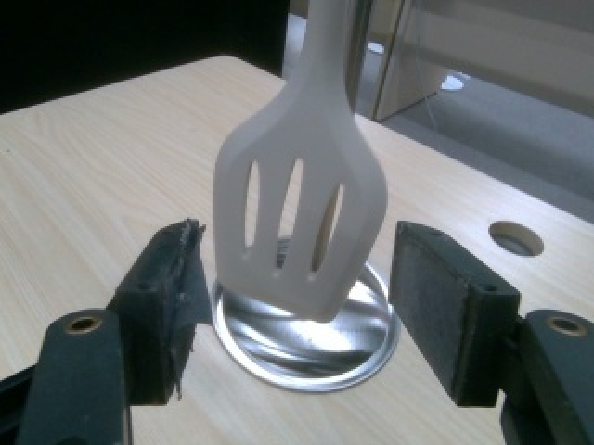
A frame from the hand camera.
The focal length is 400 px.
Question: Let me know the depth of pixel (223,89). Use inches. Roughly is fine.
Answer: 23 in

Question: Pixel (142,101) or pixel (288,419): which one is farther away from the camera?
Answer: pixel (142,101)

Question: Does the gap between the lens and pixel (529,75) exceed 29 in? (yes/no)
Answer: yes

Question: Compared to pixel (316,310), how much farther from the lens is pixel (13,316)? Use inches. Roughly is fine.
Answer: 4 in

